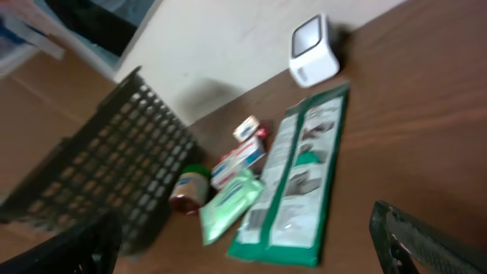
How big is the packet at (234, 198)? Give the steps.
Physical size ≈ 12.7 cm
Edges: (202, 230), (255, 179)
Size in pixels = √((255 - 202)² + (230 - 179)²) = 74 px
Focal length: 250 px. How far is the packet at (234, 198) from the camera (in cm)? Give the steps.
Depth = focal length · physical size / size in pixels = 250 · 12.7 / 74 = 42.9 cm
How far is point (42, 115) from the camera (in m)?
0.851
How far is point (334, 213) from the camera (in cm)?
27.6
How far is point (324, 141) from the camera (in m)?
0.351
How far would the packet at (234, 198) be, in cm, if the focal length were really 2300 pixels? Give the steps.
Depth = focal length · physical size / size in pixels = 2300 · 12.7 / 74 = 394.7 cm
